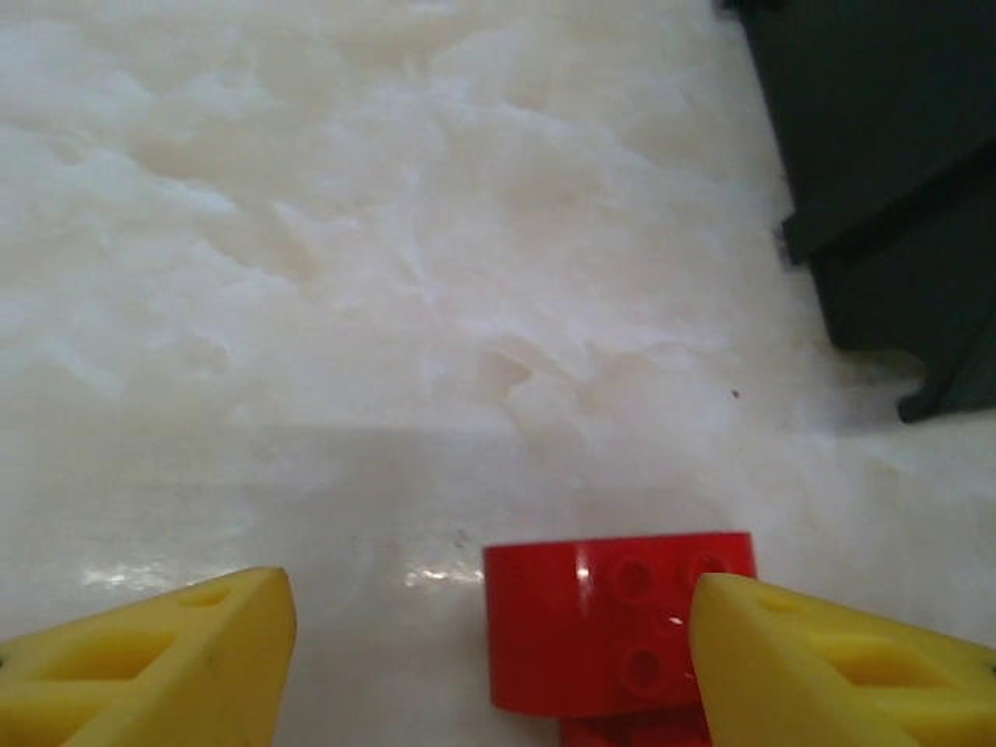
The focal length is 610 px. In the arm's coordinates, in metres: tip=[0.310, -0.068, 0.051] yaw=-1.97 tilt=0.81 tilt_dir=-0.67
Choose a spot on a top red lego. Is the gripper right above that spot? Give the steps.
Top red lego: at (585, 615)
Where the gripper would land: (442, 596)
Error right in the picture ~ 0.024 m
Error up in the picture ~ -0.003 m
Picture right, in the arm's axes = (cos(yaw), sin(yaw)) = (cos(-1.97), sin(-1.97)) = (-0.389, -0.921)
Picture up, in the arm's axes = (-sin(yaw), cos(yaw)) = (0.921, -0.389)
Move = error right * picture right + error up * picture up = 0.024 * (-0.389, -0.921) + (-0.003) * (0.921, -0.389) = (-0.012, -0.021) m
Goal = tip + move = (0.310, -0.068) + (-0.012, -0.021) = (0.298, -0.089) m
Length of the move = sqrt((-0.012)**2 + (-0.021)**2) = 0.024 m
Lined up (within 0.02 m)? 0.024 >= 0.02, so no
